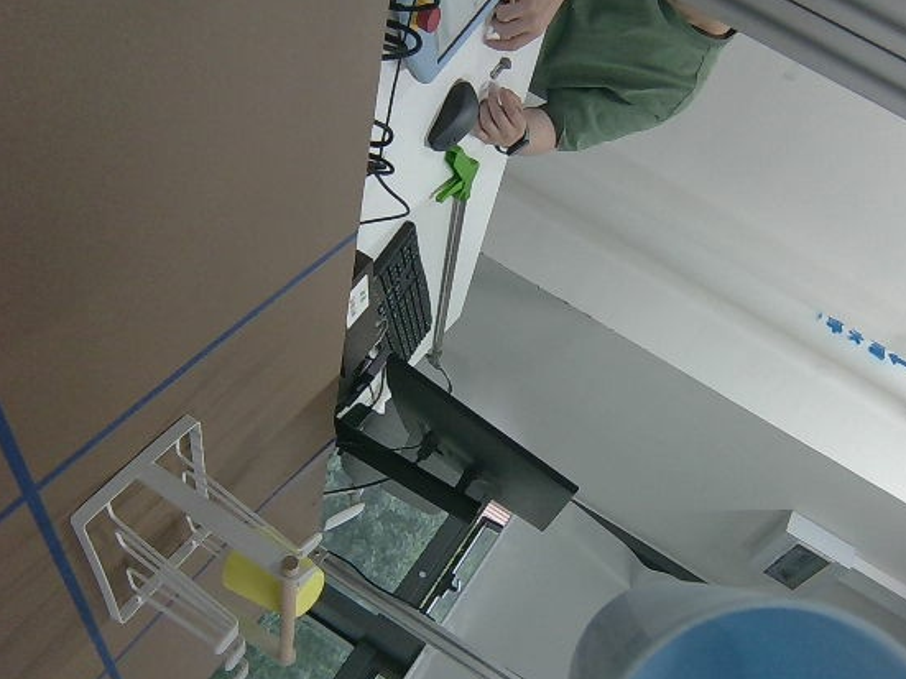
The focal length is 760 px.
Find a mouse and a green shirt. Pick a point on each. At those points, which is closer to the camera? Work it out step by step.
Mouse: at (459, 114), depth ≈ 109.8 cm
Green shirt: at (624, 64), depth ≈ 141.2 cm
Depths: 109.8 < 141.2
Answer: mouse
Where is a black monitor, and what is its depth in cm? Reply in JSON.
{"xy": [495, 467], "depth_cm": 113.9}
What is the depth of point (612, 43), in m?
1.393
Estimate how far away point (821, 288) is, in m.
2.766
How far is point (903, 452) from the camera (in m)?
2.418
